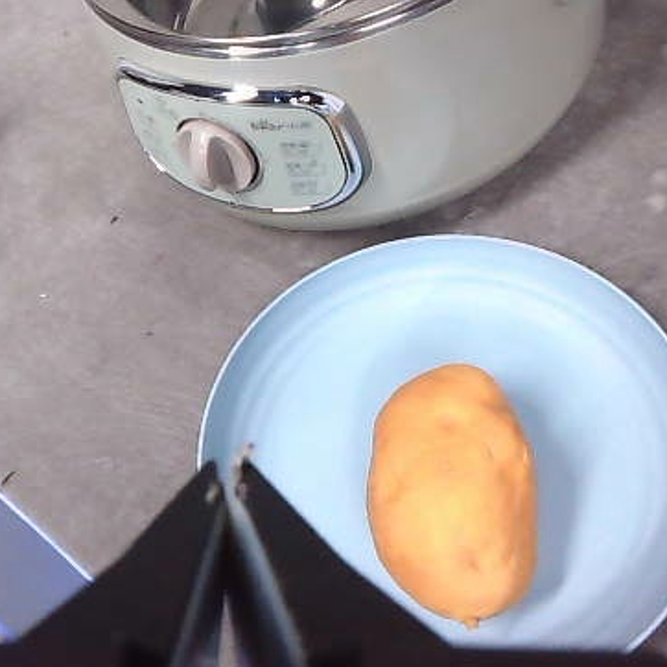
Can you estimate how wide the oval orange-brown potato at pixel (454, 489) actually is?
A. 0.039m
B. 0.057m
B
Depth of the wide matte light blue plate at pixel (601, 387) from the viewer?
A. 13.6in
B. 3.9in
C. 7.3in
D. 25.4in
A
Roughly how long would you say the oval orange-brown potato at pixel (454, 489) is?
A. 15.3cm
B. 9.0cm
B
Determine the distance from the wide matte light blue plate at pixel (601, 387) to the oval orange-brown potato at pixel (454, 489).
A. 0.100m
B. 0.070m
A
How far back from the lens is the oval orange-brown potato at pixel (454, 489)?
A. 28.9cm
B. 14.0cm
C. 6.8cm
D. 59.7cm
A
